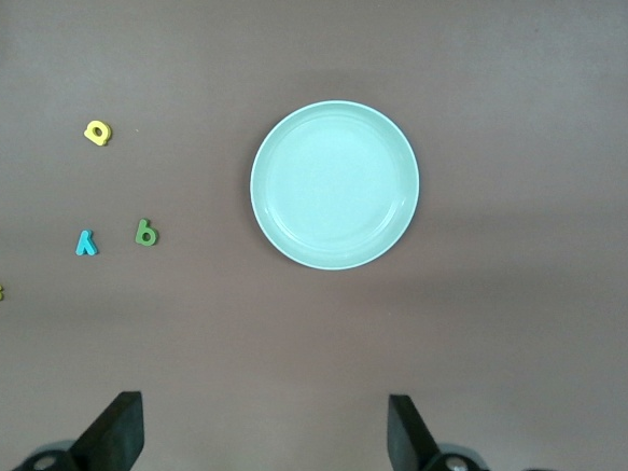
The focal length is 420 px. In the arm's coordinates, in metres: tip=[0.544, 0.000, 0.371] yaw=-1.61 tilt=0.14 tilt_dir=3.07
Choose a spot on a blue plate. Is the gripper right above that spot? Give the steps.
Blue plate: pixel (335, 169)
Going straight down, the gripper lands at: (286, 225)
Gap right in the picture: about 0.061 m
Gap up in the picture: about 0.067 m
Picture right, in the arm's axes = (cos(yaw), sin(yaw)) = (cos(-1.61), sin(-1.61)) = (-0.039, -0.999)
Picture up, in the arm's axes = (-sin(yaw), cos(yaw)) = (0.999, -0.039)
Move = gap right * picture right + gap up * picture up = 0.061 * (-0.039, -0.999) + 0.067 * (0.999, -0.039) = (0.065, -0.064) m
New position = tip + move = (0.544, 0.000) + (0.065, -0.064) = (0.609, -0.064) m
Length of the move = sqrt(0.065^2 + (-0.064)^2) = 0.091 m
Lined up (within 0.02 m)? 0.091 >= 0.02, so no
